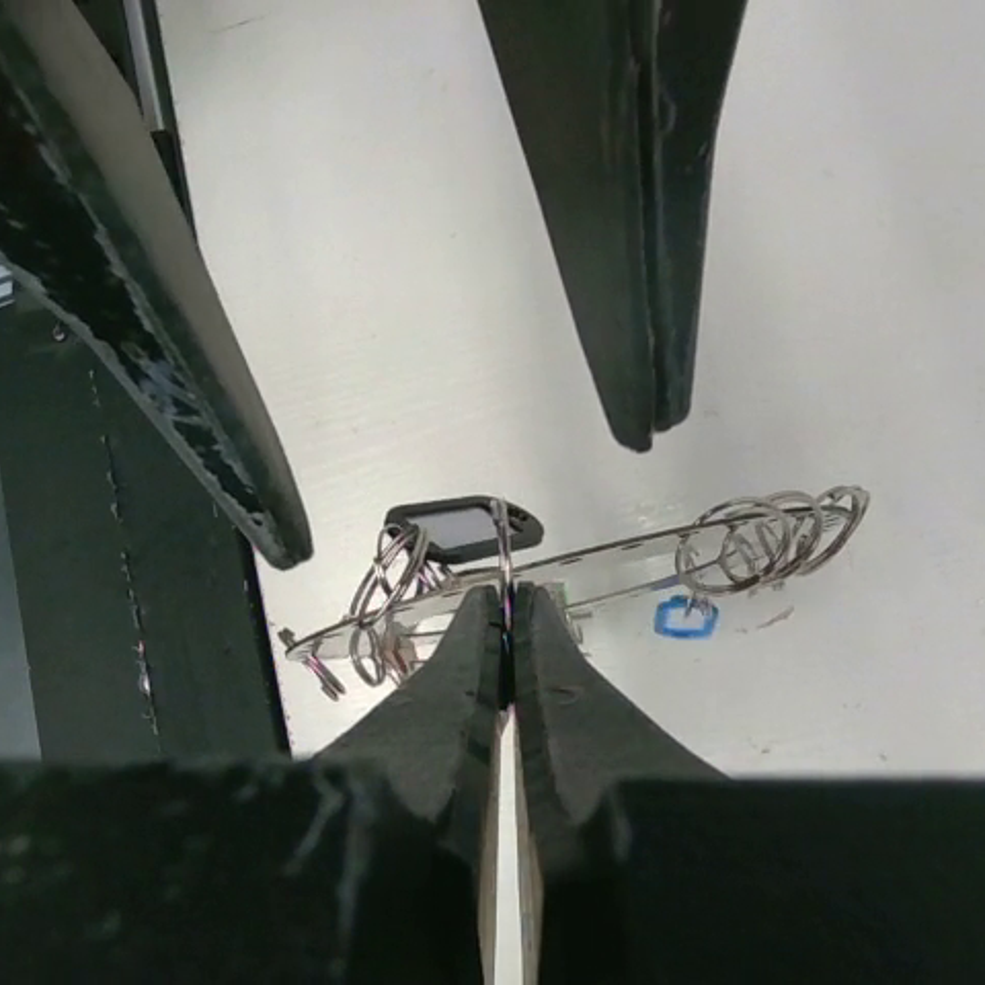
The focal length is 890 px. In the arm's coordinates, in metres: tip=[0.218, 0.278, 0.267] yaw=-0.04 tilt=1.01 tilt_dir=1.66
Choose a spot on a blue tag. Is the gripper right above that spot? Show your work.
Blue tag: pixel (680, 606)
Going straight down, the gripper lands at: (626, 603)
Error right in the image ≈ 0.023 m
Error up in the image ≈ -0.001 m
Image right, in the arm's axes = (cos(yaw), sin(yaw)) = (cos(-0.04), sin(-0.04)) = (0.999, -0.040)
Image up, in the arm's axes = (-sin(yaw), cos(yaw)) = (0.040, 0.999)
Move = error right * image right + error up * image up = 0.023 * (0.999, -0.040) + (-0.001) * (0.040, 0.999) = (0.023, -0.002) m
New position = tip + move = (0.218, 0.278) + (0.023, -0.002) = (0.241, 0.276) m
Distance to move = sqrt(0.023^2 + (-0.002)^2) = 0.023 m
Lined up (within 0.02 m)? 0.023 >= 0.02, so no
